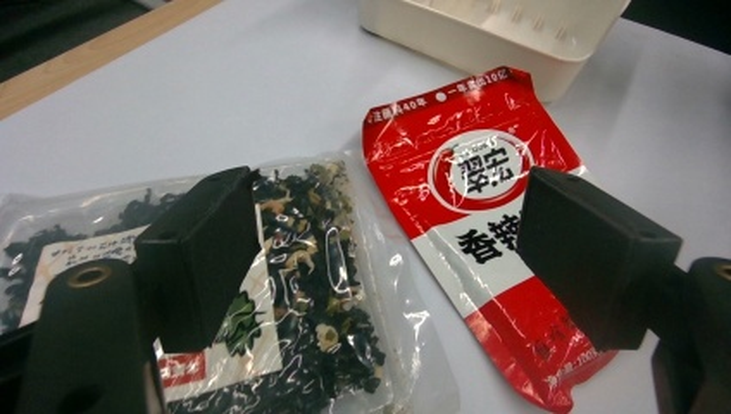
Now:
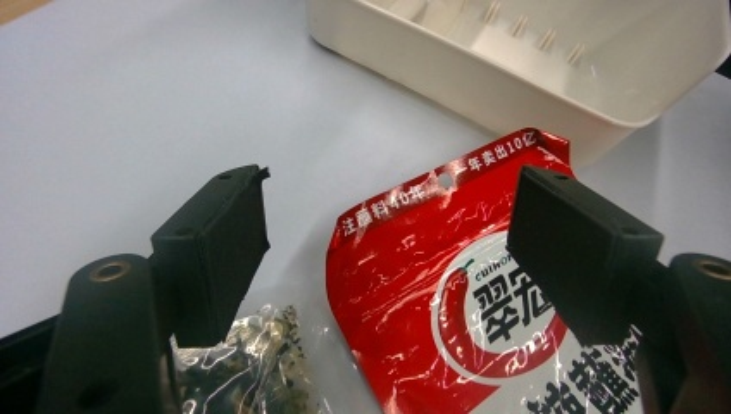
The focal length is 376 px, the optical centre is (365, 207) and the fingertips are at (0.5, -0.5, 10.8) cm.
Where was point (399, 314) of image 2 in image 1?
[407, 171]
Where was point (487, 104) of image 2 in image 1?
[478, 59]
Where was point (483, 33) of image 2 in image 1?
[489, 19]
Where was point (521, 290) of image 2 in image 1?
[492, 166]
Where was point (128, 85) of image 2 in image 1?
[246, 55]
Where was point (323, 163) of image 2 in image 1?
[365, 97]
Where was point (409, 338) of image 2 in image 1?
[414, 185]
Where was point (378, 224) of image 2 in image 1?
[396, 119]
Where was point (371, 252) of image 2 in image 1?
[391, 134]
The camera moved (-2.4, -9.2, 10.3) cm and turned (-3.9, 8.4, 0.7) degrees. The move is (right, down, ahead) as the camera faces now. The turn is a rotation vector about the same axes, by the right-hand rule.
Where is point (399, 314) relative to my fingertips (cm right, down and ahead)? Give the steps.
In image 1: (407, 171)
Lens distortion: small
Corrected for the turn = (407, 171) rotated by (3.9, -8.4, -0.7) degrees = (351, 145)
Shift in y = 145 - 314 = -169 px
Pixels from centre = 145 - 207 = -62 px
Depth = (focal length * move down - pixels from centre * move ahead) / shift = (376 * (-9.2) - (-62) * 10.3) / (-169) = (-3459.2 - (-638.6)) / (-169) = -2820.6 / (-169) = 16.7 cm
Right of the camera = (x - centre x) * depth / focal length = (399 - 365) * 16.7 / 376 = 1.5 cm
Down from the camera = (y - centre y) * depth / focal length = (314 - 207) * 16.7 / 376 = 4.8 cm
Offset = (right, down, depth) - fingertips = (1.5, 4.8, 16.7) - (0.5, -0.5, 10.8) = (1.0, 5.3, 5.9) cm
Is that point where the fingertips would close? no
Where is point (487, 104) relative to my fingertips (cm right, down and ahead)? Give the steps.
In image 1: (478, 59)
Lens distortion: small
Corrected for the turn = (478, 59) rotated by (3.9, -8.4, -0.7) degrees = (420, 33)
Shift in y = 33 - 104 = -71 px
Pixels from centre = 33 - 207 = -174 px
Depth = (focal length * move down - pixels from centre * move ahead) / shift = (376 * (-9.2) - (-174) * 10.3) / (-71) = (-3459.2 - (-1792.2)) / (-71) = -1667 / (-71) = 23.5 cm
Right of the camera = (x - centre x) * depth / focal length = (487 - 365) * 23.5 / 376 = 7.6 cm
Down from the camera = (y - centre y) * depth / focal length = (104 - 207) * 23.5 / 376 = -6.4 cm
Offset = (right, down, depth) - fingertips = (7.6, -6.4, 23.5) - (0.5, -0.5, 10.8) = (7.1, -5.9, 12.7) cm
Is that point where the fingertips would close? no
